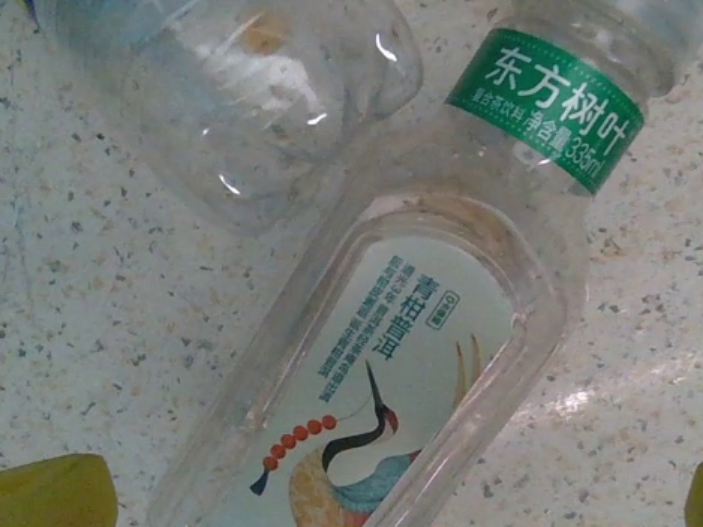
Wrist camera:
(1) What distance separates point (642, 181) from the camera?
A. 16 centimetres B. 9 centimetres C. 26 centimetres D. 6 centimetres
Solution: A
(2) Checking: how far is point (453, 318) from my camera right now?
A. 11 centimetres B. 21 centimetres C. 6 centimetres D. 42 centimetres
Solution: A
(3) For this image, determine the depth of point (351, 349).
A. 11 centimetres B. 8 centimetres C. 6 centimetres D. 16 centimetres
Solution: A
